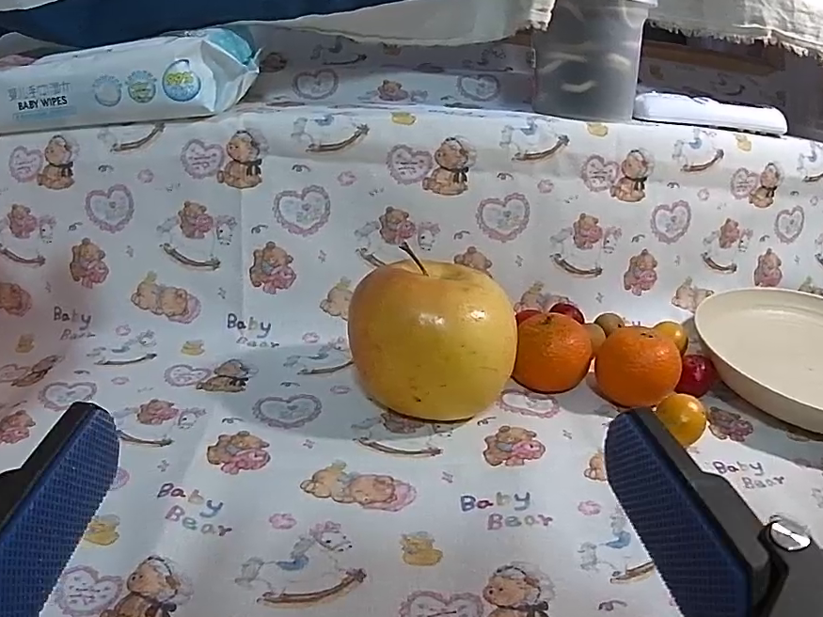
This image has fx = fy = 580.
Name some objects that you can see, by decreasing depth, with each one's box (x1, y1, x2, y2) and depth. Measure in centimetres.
1. orange fruit: [512, 313, 594, 393], 30.0 cm
2. small red fruit: [676, 354, 718, 398], 29.0 cm
3. orange fruit: [594, 326, 682, 407], 28.0 cm
4. yellow apple: [348, 258, 516, 421], 26.6 cm
5. small yellow fruit: [655, 393, 707, 449], 24.4 cm

